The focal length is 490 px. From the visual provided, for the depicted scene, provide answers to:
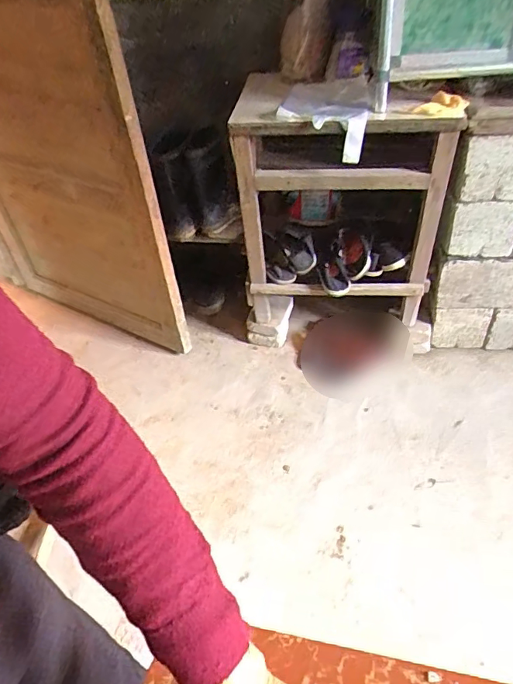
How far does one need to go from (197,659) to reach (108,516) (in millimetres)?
104

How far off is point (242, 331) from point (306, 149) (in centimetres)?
60.1

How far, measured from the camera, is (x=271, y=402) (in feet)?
4.610

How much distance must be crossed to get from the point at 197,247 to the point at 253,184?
0.434 meters

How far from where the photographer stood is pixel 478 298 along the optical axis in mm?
1397

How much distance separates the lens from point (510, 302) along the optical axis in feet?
4.585

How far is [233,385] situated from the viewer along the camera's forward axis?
1.451 metres

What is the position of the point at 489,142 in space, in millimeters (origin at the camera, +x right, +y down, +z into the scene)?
(530, -454, 1103)

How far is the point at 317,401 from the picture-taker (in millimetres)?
1388

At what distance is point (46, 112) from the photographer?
3.962ft

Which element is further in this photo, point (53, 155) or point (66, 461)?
point (53, 155)

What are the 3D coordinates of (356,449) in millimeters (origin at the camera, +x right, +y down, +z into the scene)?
(258, 278, 1258)

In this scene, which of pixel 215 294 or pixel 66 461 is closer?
pixel 66 461

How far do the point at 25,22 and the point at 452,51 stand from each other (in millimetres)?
984

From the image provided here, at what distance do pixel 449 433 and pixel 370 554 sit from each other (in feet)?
1.336

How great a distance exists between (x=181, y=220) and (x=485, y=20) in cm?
91.7

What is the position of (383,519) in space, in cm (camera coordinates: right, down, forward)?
(29.5, 41.4, 112.8)

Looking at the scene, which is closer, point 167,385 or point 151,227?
point 151,227

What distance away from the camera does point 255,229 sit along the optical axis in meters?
1.282

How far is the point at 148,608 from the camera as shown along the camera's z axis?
0.290 m

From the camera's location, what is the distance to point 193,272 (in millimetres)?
1605

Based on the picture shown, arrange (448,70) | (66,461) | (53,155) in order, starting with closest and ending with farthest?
(66,461)
(448,70)
(53,155)

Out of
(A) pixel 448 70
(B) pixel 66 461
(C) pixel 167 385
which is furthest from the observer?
(C) pixel 167 385
